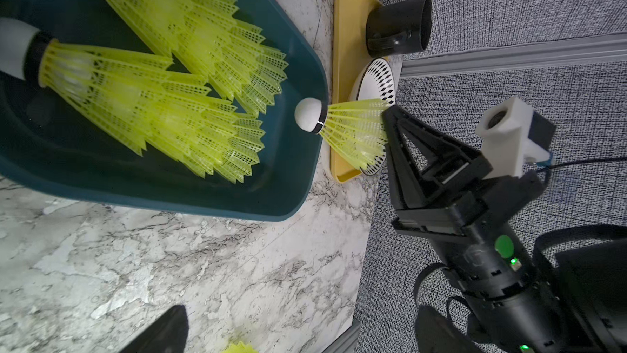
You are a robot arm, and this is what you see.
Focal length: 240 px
[INFO] gripper-frame vertical shift to the stray shuttlecock located at 151,104: Up by 0.063 m.
[INFO] sideways offset of the stray shuttlecock located at 151,104 from fingertips: Left by 0.089 m.
[INFO] TCP to the stray shuttlecock located at 151,104 along tool axis: 0.086 m.
